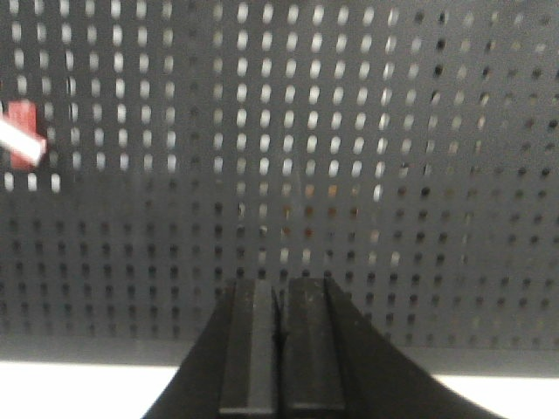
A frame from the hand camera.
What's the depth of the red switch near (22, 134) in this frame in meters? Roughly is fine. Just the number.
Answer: 0.28
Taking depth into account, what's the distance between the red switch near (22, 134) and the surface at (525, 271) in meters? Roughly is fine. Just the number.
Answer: 0.35
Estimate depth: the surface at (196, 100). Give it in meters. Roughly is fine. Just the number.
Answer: 0.29
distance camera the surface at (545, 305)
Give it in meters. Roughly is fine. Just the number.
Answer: 0.32
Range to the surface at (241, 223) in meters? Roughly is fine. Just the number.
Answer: 0.31
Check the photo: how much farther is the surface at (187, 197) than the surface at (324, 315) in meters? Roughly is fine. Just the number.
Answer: 0.20
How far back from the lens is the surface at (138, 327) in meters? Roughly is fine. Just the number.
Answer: 0.33
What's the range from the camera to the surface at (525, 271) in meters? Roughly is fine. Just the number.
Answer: 0.31
